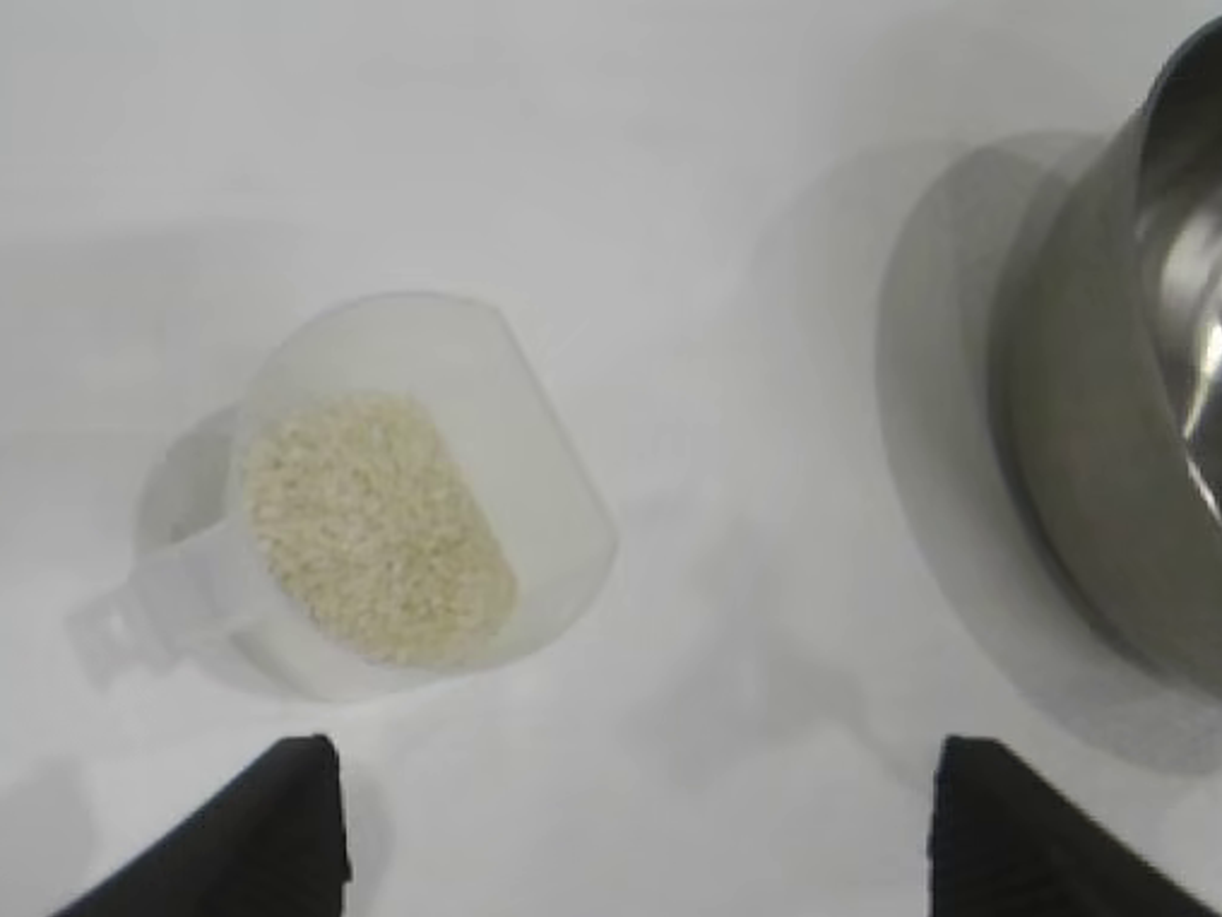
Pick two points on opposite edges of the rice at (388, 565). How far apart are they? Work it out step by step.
True span ≈ 5.8 cm
Edges: (310, 408), (438, 664)
Apparent span = √((438 − 310)² + (664 − 408)²) = 286 px
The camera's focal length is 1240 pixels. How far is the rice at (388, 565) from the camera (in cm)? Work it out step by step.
Depth = focal length × true span ÷ apparent span = 1240 × 5.8 ÷ 286 = 25.1 cm
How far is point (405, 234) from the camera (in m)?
0.315
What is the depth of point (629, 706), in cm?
31.1
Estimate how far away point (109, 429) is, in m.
0.273
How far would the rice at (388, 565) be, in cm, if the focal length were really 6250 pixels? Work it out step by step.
Depth = focal length × true span ÷ apparent span = 6250 × 5.8 ÷ 286 = 126.7 cm
